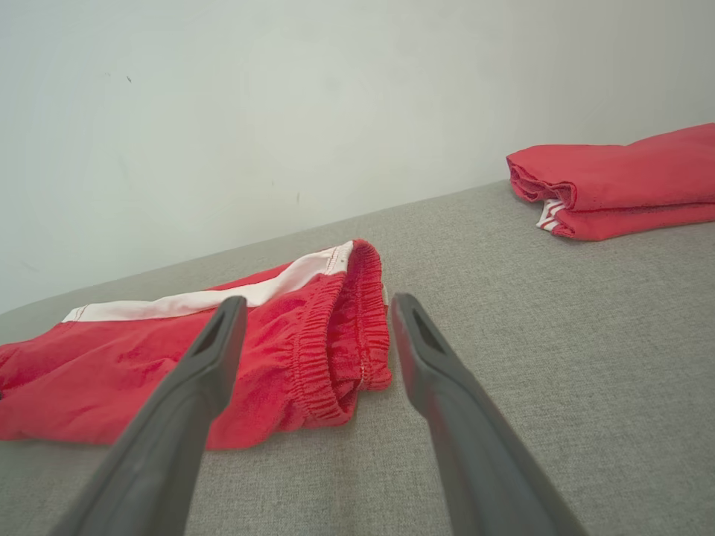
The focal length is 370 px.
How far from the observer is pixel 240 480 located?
0.18 metres

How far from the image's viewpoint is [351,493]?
0.17 metres

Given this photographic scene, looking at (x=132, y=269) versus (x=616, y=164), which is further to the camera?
(x=132, y=269)

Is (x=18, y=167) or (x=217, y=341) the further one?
(x=18, y=167)

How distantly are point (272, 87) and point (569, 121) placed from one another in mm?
474

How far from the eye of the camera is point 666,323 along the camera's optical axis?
21.3 centimetres

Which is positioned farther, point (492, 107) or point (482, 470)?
point (492, 107)

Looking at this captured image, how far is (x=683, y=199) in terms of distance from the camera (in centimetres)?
28.6

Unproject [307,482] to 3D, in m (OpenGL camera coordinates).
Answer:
(-0.026, -0.110, -0.176)

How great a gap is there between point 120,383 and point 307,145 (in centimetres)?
48.1

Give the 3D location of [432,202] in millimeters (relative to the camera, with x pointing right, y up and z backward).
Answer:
(90, 79, -459)

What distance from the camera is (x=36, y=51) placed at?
53.8cm

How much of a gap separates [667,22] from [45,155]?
1.01 m

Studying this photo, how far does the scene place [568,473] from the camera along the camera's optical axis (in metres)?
0.16

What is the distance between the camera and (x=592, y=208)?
29.5 centimetres

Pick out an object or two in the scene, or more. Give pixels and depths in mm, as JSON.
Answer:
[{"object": "elastic waistband", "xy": [339, 334], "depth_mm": 218}, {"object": "garment", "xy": [153, 356], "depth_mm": 251}]

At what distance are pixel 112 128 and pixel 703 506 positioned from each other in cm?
78.5

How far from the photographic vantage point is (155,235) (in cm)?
67.7
